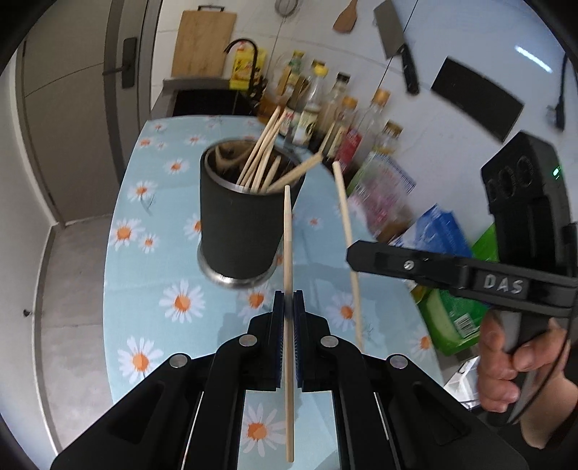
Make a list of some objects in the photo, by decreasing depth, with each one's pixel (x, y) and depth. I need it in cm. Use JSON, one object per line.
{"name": "yellow package", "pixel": [240, 79], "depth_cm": 85.3}
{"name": "glass bottle", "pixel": [295, 63], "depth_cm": 59.0}
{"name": "glass bottle", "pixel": [288, 114], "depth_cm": 54.9}
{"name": "glass bottle", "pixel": [328, 148], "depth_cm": 52.2}
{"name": "glass bottle", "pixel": [300, 133], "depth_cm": 51.3}
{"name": "glass bottle", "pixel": [328, 113], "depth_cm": 49.5}
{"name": "glass bottle", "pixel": [360, 140], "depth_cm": 41.8}
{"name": "glass bottle", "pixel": [386, 144], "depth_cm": 37.8}
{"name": "green plastic package", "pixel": [453, 323], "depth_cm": 28.1}
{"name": "black cylindrical utensil holder", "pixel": [242, 230], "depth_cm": 21.5}

